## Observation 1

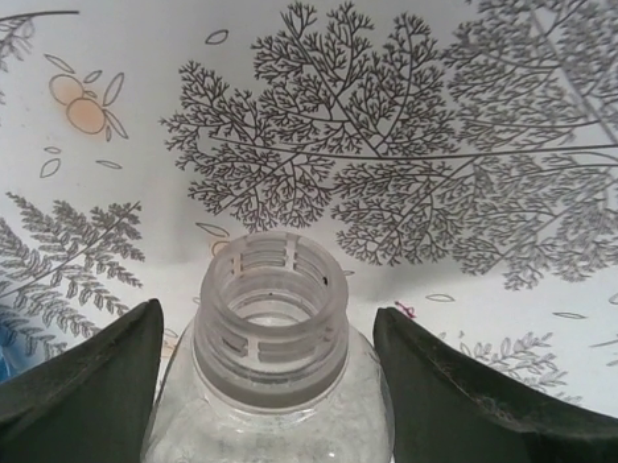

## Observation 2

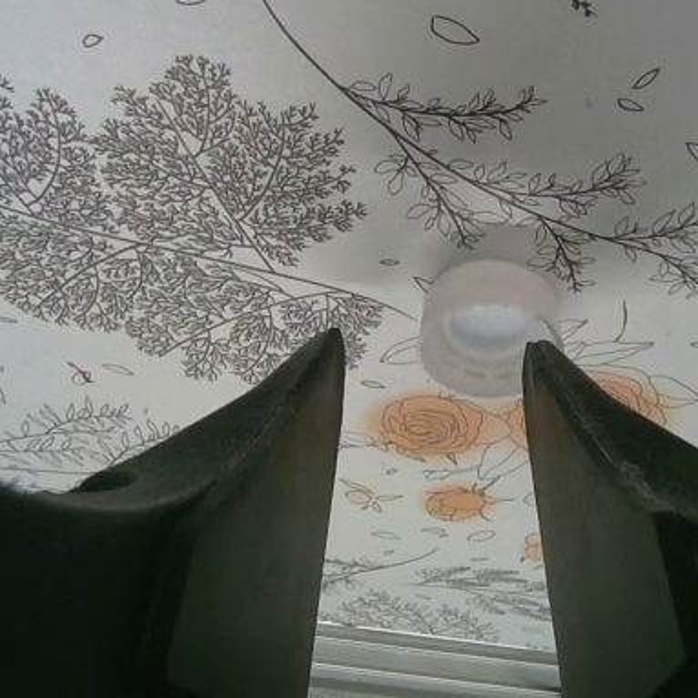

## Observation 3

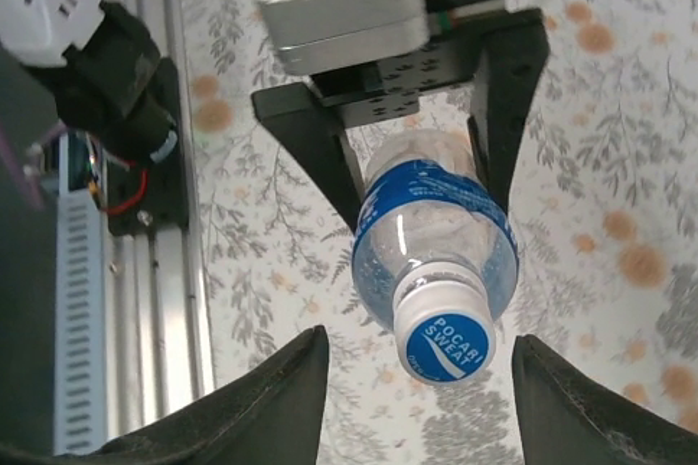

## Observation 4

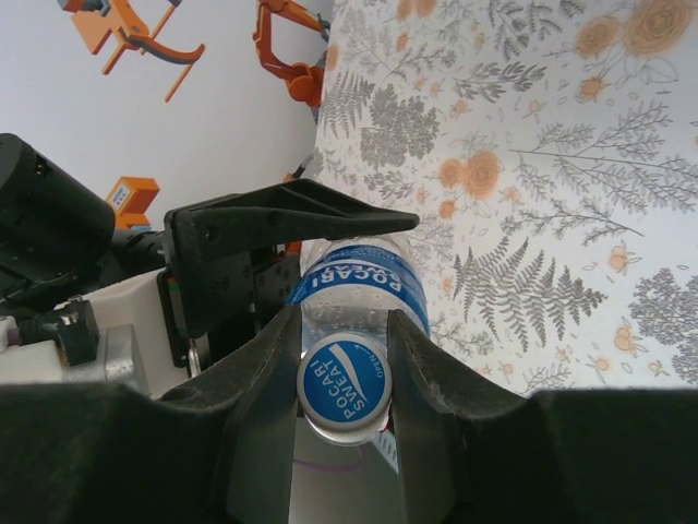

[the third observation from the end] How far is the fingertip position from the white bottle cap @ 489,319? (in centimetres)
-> 1.7cm
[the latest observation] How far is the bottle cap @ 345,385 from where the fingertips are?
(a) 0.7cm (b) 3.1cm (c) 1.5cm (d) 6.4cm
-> (b) 3.1cm
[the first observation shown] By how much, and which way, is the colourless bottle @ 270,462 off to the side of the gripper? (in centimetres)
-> right: 0.1cm
